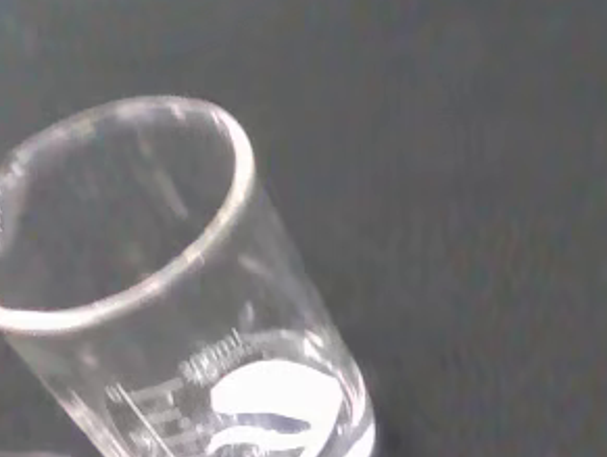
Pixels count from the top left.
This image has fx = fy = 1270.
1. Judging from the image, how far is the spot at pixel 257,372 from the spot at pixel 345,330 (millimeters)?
74 millimeters
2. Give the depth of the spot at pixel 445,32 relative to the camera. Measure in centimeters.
44 centimeters
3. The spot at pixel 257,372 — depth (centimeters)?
29 centimeters
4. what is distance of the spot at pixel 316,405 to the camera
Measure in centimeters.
31 centimeters
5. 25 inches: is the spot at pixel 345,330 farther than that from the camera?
no
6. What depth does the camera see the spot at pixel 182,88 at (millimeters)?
466 millimeters
